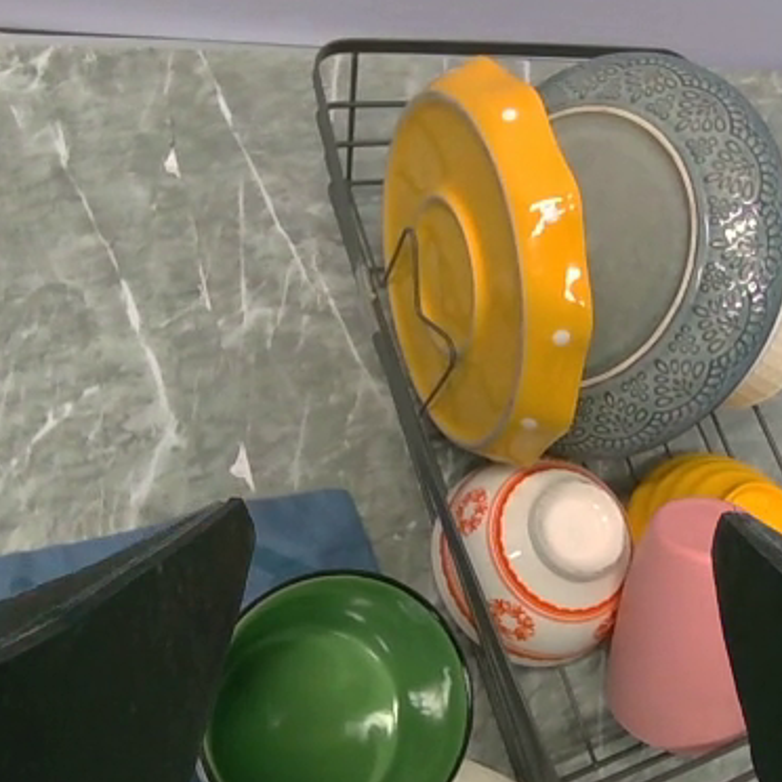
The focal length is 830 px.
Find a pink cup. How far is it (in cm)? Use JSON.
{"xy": [671, 684], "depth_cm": 37.7}
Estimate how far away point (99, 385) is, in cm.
42.5
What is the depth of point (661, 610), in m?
0.37
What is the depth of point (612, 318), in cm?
40.1
